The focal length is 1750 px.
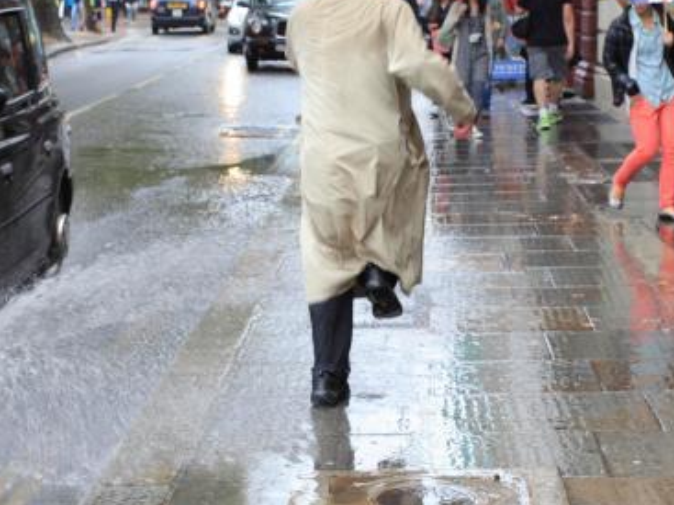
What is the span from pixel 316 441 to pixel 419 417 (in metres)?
0.56

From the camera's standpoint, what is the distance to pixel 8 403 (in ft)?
24.5

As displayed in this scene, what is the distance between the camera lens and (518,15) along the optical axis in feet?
64.4

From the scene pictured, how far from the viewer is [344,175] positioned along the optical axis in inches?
281

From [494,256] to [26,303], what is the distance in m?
3.29

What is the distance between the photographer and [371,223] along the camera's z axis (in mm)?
7164

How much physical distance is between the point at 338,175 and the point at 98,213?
7.08 m

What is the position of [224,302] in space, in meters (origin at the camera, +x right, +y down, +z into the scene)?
(-0.62, 0.27, 9.67)

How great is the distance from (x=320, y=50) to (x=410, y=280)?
3.38 ft

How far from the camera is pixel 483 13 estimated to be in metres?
20.3

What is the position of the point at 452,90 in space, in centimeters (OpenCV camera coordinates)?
(47, -66, 713)

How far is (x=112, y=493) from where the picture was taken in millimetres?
6016

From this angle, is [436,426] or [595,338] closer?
[436,426]

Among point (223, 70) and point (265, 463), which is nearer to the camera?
point (265, 463)

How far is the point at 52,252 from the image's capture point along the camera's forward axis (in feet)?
33.1

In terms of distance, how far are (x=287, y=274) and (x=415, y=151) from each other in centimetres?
337

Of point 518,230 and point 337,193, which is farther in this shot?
point 518,230

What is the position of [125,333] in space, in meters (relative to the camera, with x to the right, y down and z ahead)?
(-1.10, 0.42, 9.09)

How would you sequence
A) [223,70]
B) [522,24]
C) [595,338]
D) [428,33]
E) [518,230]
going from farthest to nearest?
[223,70], [428,33], [522,24], [518,230], [595,338]

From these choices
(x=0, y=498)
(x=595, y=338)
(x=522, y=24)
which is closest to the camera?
(x=0, y=498)

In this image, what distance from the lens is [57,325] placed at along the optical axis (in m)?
9.09

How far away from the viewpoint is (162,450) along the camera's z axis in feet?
21.5

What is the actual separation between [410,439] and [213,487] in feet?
3.30
